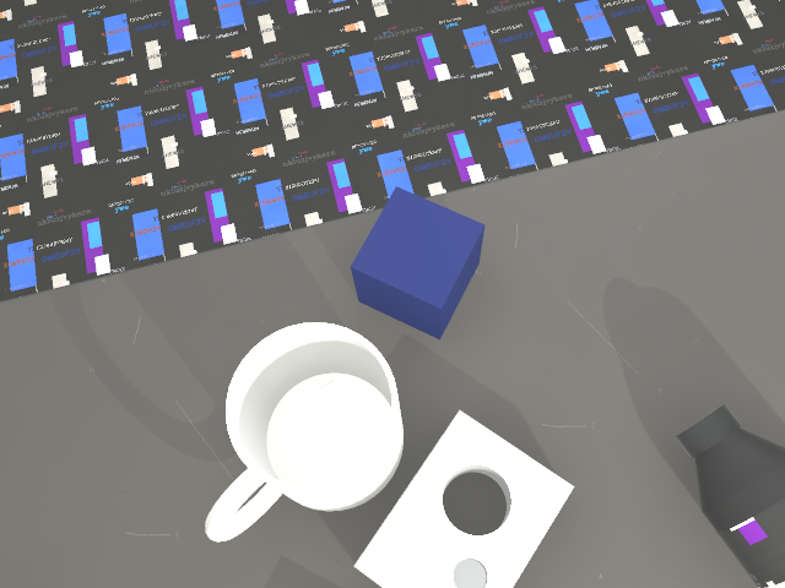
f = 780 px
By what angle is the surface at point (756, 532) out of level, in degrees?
46 deg
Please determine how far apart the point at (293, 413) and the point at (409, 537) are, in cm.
10 centimetres
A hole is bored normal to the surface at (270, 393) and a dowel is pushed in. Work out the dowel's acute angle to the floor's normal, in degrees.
90 deg
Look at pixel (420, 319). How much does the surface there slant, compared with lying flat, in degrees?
90 deg
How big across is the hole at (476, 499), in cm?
3 centimetres
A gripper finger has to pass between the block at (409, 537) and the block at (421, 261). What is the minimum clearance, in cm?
5 centimetres
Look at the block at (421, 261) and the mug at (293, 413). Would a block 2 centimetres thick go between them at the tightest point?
yes
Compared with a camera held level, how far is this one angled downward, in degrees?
69 deg
